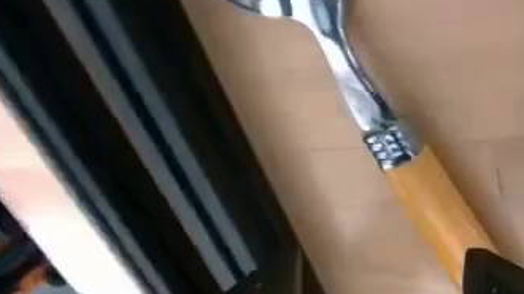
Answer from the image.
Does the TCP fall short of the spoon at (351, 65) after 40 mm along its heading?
No.
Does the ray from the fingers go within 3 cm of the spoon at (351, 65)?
No.
